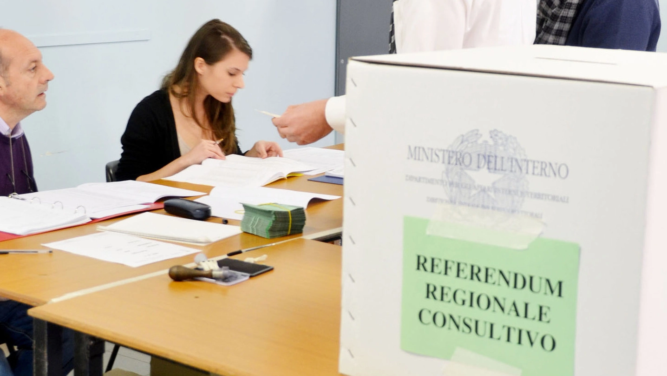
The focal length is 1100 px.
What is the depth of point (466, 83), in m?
1.54
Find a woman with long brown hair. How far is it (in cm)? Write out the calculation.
Pixel: (191, 110)
Edge pixels: (140, 179), (242, 36)
Apparent size = √((242 - 140)² + (179 - 36)²) = 176 px
True size ≈ 51.1 cm
Distance from the camera = focal length · true size / apparent size = 1100 · 51.1 / 176 = 319.4 cm
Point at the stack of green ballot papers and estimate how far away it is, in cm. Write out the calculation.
Pixel: (273, 219)
Edge pixels: (241, 220), (304, 220)
Apparent size = 304 - 241 = 63 px
True size ≈ 13.2 cm
Distance from the camera = focal length · true size / apparent size = 1100 · 13.2 / 63 = 230.5 cm
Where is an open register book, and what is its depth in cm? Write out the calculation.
Pixel: (241, 171)
Edge pixels: (165, 178), (311, 166)
Apparent size = √((311 - 165)² + (178 - 166)²) = 146 px
True size ≈ 38.3 cm
Distance from the camera = focal length · true size / apparent size = 1100 · 38.3 / 146 = 288.6 cm
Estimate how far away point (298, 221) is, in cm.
231.5
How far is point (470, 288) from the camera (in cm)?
157.2
